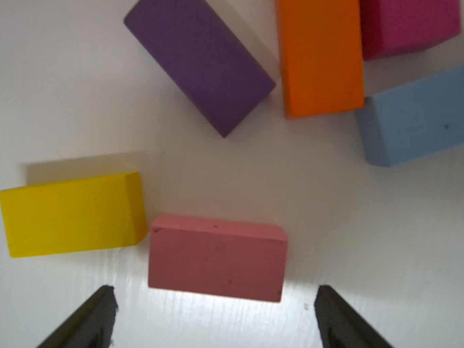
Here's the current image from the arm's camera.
how far to strafe and how far to raise or lower to aim at the yellow block seen at (70, 215)
Reply in plain English.
Answer: Translate 6.3 cm left and 2.8 cm up.
Is the gripper lined up with the purple block seen at (199, 51) to within 3.7 cm?
Answer: No.
How far left or right should I steer the arm to line up with the pink block seen at (216, 257)? Reply in plain English.
Answer: Roughly 0.2 cm right.
How far forward is the yellow block seen at (70, 215), measured from the fingertips along where the gripper points? Reply in plain English.
Answer: About 1.9 cm.
